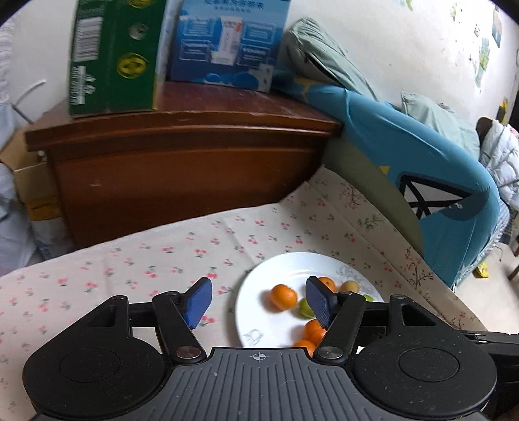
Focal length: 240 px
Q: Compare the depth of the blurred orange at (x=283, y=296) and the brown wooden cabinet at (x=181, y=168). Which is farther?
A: The brown wooden cabinet.
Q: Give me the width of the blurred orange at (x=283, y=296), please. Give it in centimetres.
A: 3.3 centimetres.
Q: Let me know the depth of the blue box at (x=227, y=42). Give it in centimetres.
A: 40.8 centimetres.
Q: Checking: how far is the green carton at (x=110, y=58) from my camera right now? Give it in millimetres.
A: 181 millimetres.
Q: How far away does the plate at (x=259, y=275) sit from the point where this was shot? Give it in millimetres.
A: 294 millimetres.
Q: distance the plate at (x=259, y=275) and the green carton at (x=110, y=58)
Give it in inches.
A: 12.5 inches.
